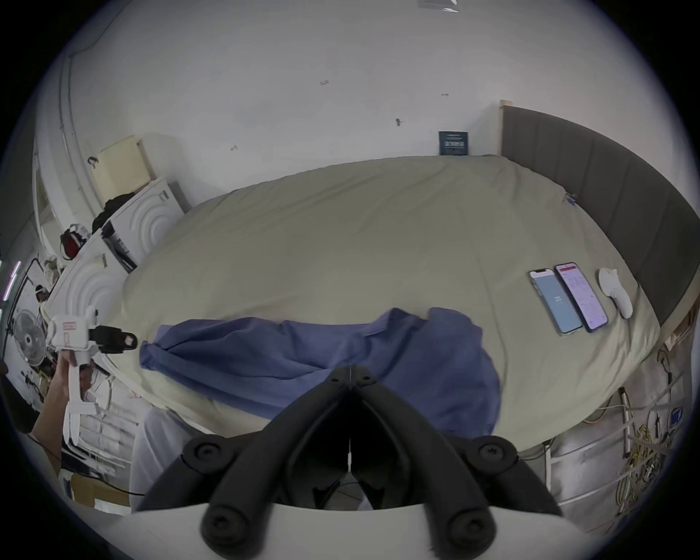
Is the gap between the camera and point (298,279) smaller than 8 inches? Nope
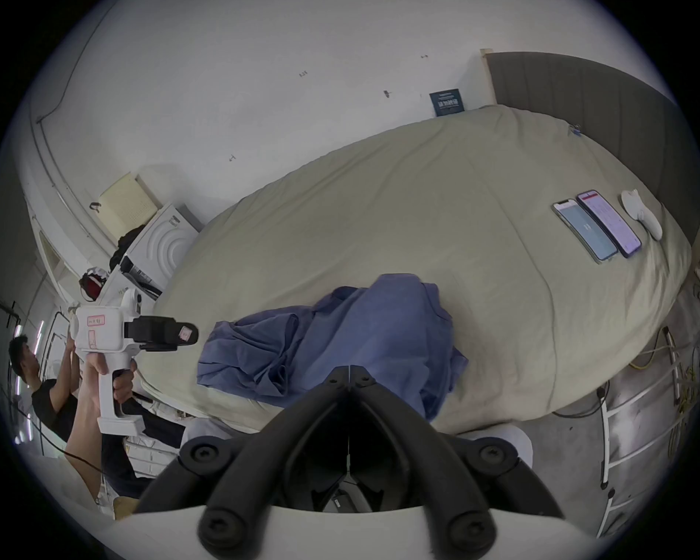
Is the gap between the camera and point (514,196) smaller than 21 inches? Yep
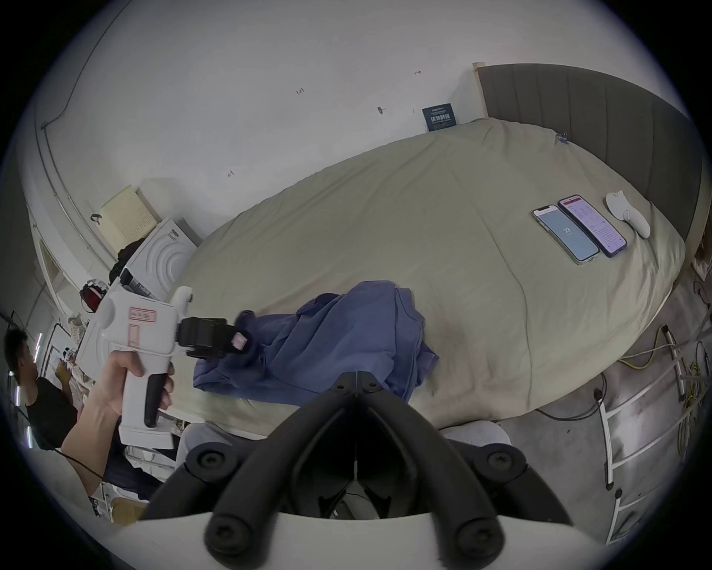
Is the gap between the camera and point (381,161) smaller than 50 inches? Yep
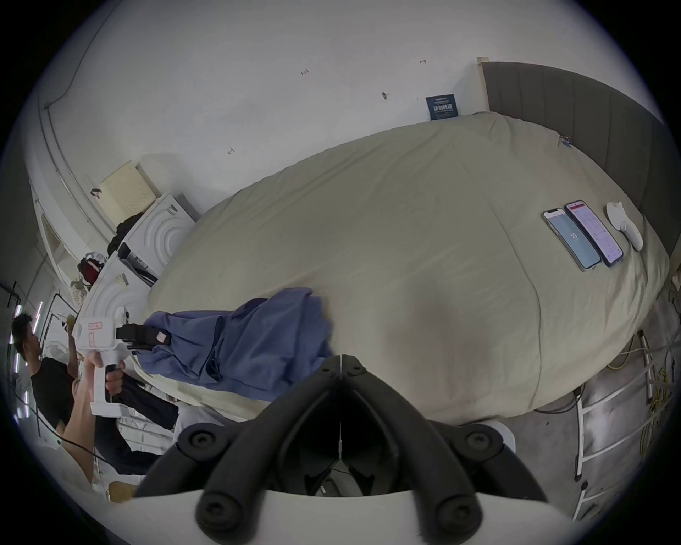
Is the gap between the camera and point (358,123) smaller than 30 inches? Nope
